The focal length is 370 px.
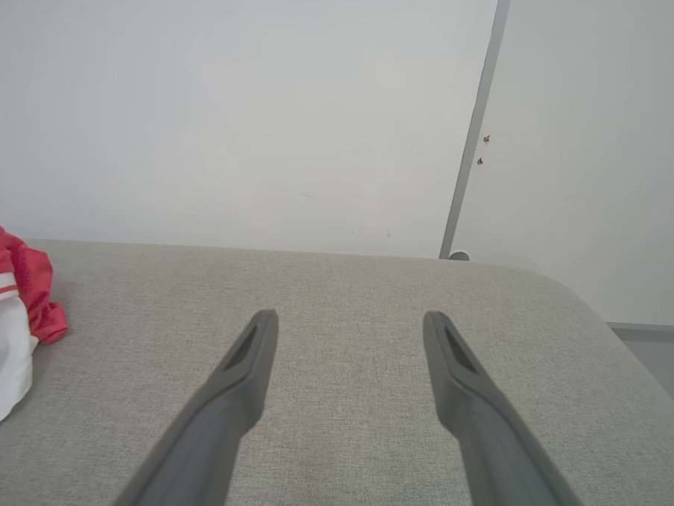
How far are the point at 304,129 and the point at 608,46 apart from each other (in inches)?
20.16

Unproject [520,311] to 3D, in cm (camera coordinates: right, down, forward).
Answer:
(20.2, 6.4, 40.5)

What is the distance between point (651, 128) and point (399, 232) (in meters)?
0.49

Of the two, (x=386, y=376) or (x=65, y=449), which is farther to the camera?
(x=386, y=376)

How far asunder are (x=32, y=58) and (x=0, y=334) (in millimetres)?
471

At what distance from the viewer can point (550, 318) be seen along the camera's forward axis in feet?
1.31

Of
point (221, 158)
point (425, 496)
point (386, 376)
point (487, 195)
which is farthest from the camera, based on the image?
point (487, 195)

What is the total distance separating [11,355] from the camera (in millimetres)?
254

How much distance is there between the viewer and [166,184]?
24.19 inches

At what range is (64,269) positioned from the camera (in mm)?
405

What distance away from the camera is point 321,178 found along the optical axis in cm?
61.2

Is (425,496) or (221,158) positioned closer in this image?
(425,496)

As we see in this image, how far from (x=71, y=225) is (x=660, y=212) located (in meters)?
1.11

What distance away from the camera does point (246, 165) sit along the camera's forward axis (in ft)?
1.97

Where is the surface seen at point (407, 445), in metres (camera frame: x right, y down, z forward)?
(0.048, 0.132, 0.252)

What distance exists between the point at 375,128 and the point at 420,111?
0.235ft

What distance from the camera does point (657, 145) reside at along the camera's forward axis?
2.150 feet

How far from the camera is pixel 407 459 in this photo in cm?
24.4

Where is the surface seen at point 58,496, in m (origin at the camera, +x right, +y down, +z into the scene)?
(-0.162, 0.141, 0.211)

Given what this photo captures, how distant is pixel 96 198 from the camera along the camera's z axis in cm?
62.6

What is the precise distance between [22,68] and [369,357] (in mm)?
632

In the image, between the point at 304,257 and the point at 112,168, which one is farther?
the point at 112,168

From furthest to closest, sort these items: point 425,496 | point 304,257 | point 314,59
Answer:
point 314,59 → point 304,257 → point 425,496
